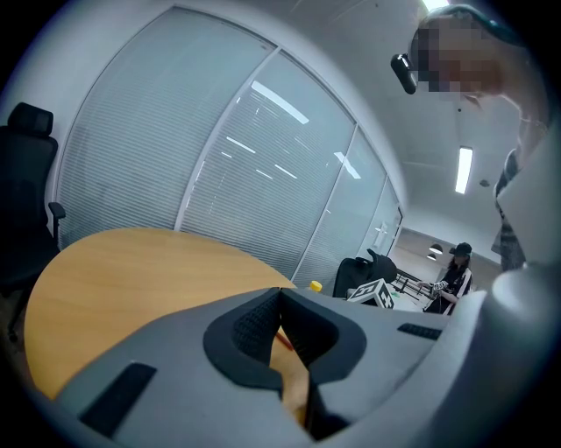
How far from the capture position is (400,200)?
222.4 centimetres

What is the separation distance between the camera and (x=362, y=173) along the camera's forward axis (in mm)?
1403

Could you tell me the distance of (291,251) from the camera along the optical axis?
1211mm

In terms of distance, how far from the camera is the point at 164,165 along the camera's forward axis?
1.947ft

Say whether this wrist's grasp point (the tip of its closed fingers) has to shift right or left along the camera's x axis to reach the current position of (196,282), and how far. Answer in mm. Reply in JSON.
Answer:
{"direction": "left", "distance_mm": 306}

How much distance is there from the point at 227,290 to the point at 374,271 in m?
0.655

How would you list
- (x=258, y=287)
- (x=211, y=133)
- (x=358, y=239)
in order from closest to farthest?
(x=258, y=287), (x=211, y=133), (x=358, y=239)

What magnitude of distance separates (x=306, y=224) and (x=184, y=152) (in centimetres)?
108.0

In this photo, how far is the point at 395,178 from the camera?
189.0 centimetres

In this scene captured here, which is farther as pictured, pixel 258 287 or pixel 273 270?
pixel 273 270

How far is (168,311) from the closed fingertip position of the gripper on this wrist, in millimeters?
366

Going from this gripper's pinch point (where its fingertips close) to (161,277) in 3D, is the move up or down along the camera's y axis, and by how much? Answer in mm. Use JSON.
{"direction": "down", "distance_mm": 122}

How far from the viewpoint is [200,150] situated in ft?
2.194

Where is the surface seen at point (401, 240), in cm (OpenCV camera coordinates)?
(335.6, 43.2, 290.0)

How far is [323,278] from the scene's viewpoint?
1.594 meters

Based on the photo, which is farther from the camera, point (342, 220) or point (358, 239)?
point (358, 239)

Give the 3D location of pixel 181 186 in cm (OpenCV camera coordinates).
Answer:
(-59.9, -23.1, 67.8)

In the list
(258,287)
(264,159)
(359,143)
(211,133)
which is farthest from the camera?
(359,143)

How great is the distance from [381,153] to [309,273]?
1.953 metres

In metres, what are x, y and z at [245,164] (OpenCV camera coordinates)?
(-0.227, -0.407, 0.826)

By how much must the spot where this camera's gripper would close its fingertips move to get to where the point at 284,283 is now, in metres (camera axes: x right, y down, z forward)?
(0.017, 0.271, 0.575)

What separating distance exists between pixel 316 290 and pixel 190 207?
2.723 ft

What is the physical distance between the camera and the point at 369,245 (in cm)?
199.4

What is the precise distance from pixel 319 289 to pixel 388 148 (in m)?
2.443

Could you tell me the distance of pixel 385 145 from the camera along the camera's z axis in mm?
1513

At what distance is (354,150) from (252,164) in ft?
3.817

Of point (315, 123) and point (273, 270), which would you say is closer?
point (273, 270)
